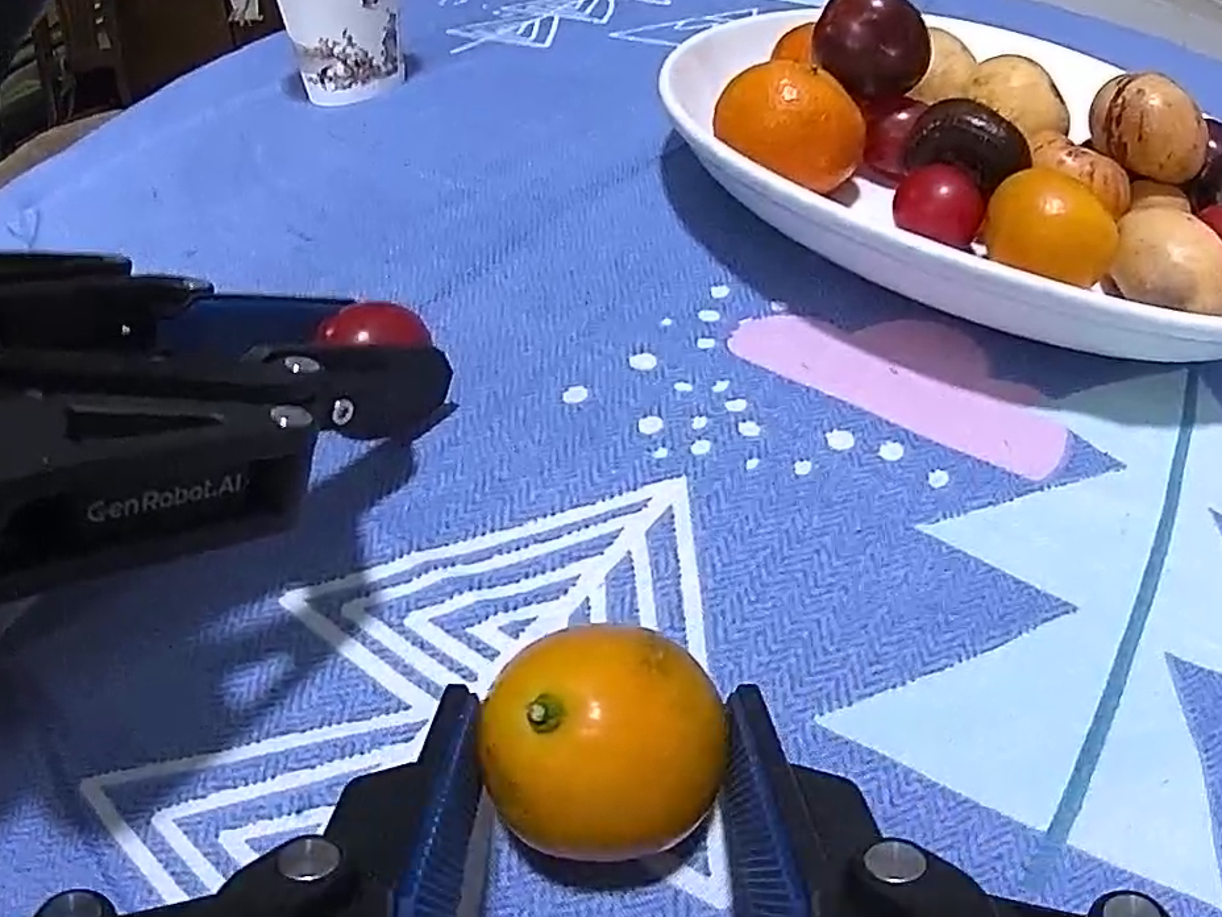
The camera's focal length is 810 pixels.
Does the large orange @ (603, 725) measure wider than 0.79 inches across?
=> Yes.
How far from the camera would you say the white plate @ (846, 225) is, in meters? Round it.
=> Roughly 0.18 meters.
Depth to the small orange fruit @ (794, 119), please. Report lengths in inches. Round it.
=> Roughly 8 inches.
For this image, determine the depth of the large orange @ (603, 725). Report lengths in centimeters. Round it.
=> Roughly 11 centimeters.
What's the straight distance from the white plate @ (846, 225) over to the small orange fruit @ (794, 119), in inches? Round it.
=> Roughly 2 inches.
